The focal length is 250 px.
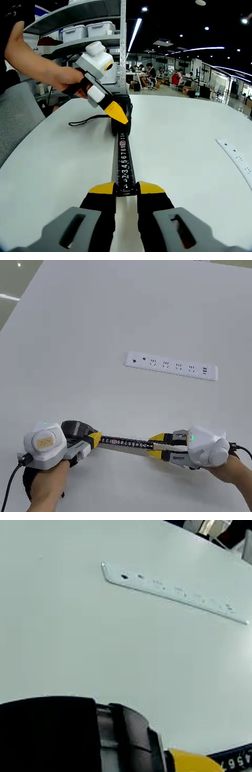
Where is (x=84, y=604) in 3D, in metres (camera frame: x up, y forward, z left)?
(0.045, 0.269, 0.044)

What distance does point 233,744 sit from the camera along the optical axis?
216mm

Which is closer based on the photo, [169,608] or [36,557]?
[36,557]

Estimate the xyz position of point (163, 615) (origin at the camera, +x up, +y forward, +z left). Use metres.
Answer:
(0.039, 0.325, -0.050)

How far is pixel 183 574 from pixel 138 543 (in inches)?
4.86

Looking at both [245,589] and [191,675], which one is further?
[245,589]

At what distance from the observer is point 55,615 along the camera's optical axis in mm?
235

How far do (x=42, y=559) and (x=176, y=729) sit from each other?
26.2 cm

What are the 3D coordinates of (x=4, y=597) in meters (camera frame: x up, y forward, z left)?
(0.048, 0.223, 0.118)

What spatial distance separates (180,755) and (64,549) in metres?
0.34

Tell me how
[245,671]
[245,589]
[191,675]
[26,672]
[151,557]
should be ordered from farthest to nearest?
[245,589], [151,557], [245,671], [191,675], [26,672]

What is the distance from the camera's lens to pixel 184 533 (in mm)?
893

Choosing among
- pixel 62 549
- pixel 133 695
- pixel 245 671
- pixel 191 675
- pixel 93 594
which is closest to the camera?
pixel 133 695

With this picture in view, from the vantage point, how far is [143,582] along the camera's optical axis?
1.219 feet

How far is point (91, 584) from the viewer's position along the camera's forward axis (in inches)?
12.01

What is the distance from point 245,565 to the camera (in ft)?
3.32

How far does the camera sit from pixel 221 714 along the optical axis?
0.24m

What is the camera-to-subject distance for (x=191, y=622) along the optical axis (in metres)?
0.35

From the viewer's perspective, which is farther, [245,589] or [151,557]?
[245,589]

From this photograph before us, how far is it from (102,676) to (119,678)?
1.5 cm

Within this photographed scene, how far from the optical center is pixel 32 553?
1.014ft

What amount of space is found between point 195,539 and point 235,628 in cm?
61.4

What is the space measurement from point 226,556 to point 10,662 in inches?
39.36
